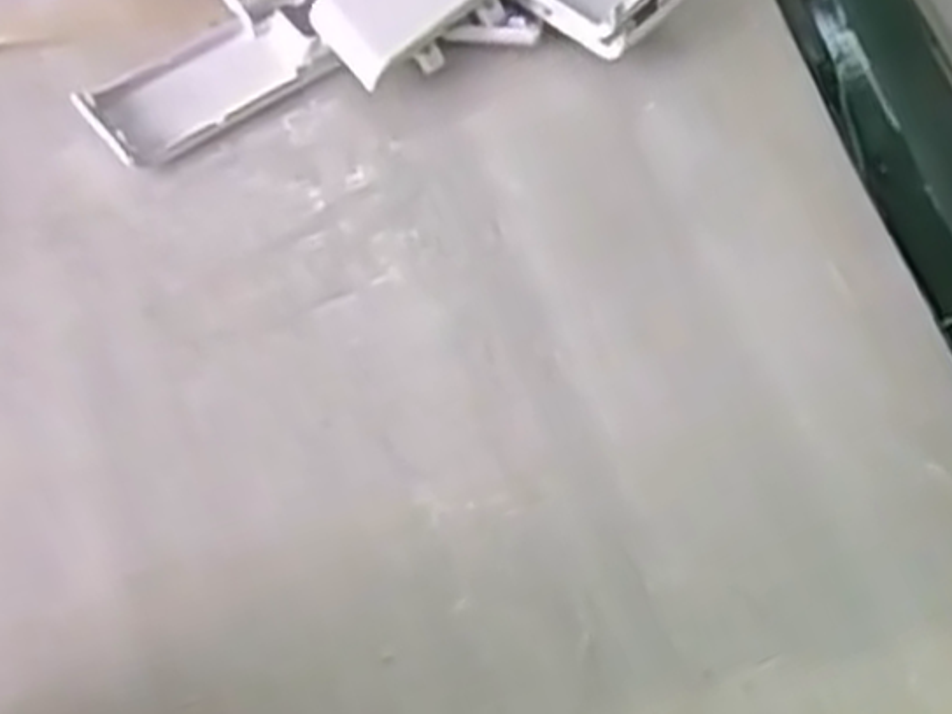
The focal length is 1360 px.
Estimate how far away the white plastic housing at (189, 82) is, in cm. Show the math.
Edge pixels: (101, 138), (323, 45)
Real size ≈ 9.2 cm
Apparent size = sqrt((323 - 101)^2 + (138 - 45)^2) = 241 px
Distance from the camera = focal length * real size / apparent size = 1360 * 9.2 / 241 = 51.9 cm
